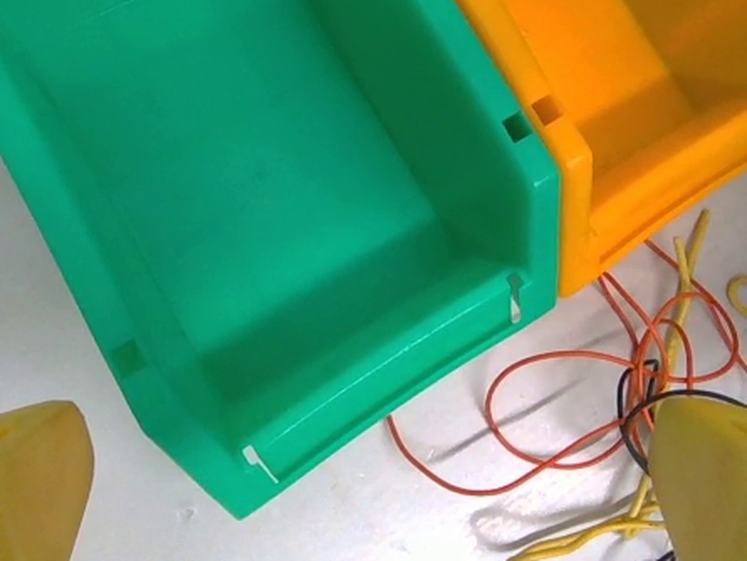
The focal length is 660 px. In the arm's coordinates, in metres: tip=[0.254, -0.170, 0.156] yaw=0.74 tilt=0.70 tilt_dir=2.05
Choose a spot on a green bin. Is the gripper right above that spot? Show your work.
Green bin: at (242, 123)
Going straight down, the gripper lands at: (295, 385)
Gap right in the image ~ -0.017 m
Gap up in the image ~ 0.088 m
Image right, in the arm's axes = (cos(yaw), sin(yaw)) = (cos(0.74), sin(0.74)) = (0.738, 0.674)
Image up, in the arm's axes = (-sin(yaw), cos(yaw)) = (-0.674, 0.738)
Move = gap right * image right + gap up * image up = -0.017 * (0.738, 0.674) + 0.088 * (-0.674, 0.738) = (-0.072, 0.053) m
Goal = tip + move = (0.254, -0.170) + (-0.072, 0.053) = (0.182, -0.117) m
Length of the move = sqrt((-0.072)**2 + 0.053**2) = 0.089 m
Lined up (within 0.02 m)? 0.089 >= 0.02, so no
